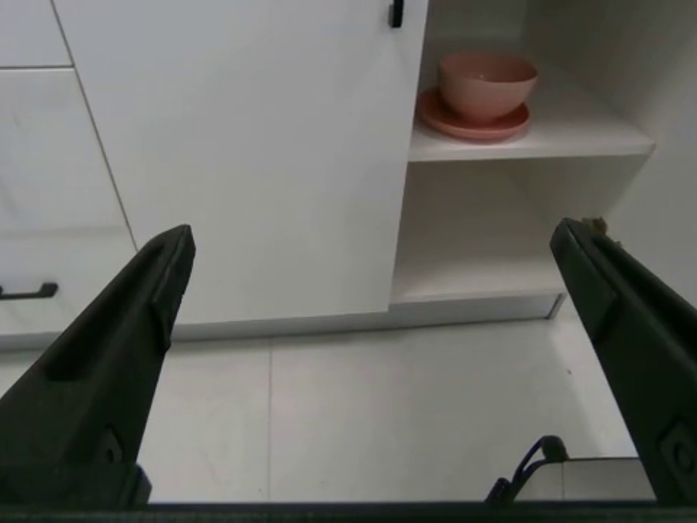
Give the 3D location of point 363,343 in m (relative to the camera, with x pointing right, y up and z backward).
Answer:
(0.029, -0.157, -0.901)

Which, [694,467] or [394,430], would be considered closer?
[694,467]

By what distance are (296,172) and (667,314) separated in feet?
1.86

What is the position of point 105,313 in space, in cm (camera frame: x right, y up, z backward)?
(-4.8, -1.0, -9.3)

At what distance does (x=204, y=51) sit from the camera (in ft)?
1.74

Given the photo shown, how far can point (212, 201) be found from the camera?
0.65 meters

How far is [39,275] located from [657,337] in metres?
0.81

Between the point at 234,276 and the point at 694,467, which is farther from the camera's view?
the point at 234,276

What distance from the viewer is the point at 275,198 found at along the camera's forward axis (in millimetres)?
653

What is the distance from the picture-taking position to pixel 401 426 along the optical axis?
2.603ft

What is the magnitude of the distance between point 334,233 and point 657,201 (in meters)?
0.48

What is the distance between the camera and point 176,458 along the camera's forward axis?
74.1 cm

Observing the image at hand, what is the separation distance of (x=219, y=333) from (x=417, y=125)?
50.8 cm

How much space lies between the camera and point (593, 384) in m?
0.86

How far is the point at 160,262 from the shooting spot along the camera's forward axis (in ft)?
0.36

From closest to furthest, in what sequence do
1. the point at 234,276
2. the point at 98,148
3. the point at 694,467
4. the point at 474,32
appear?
1. the point at 694,467
2. the point at 98,148
3. the point at 234,276
4. the point at 474,32

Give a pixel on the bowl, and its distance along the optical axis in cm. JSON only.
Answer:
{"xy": [487, 83], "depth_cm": 66.7}

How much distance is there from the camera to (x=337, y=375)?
85.3 centimetres
